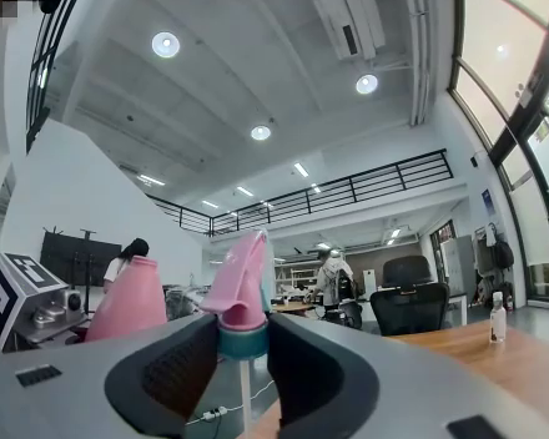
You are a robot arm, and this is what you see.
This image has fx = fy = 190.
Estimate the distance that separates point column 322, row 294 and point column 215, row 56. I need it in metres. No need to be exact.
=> About 4.5 m apart.
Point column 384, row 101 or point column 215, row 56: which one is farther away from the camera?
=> Point column 384, row 101 is further away.
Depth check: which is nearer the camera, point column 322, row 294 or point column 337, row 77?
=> Point column 322, row 294 is closest.
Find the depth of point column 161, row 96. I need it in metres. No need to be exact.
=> Roughly 3.0 m.
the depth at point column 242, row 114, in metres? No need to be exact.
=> 4.0 m.
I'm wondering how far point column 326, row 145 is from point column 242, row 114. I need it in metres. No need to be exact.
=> Best guess: 2.2 m.
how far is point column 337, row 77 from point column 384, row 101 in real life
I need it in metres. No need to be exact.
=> About 1.4 m apart.
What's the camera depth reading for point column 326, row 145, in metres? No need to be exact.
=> 4.6 m, roughly.
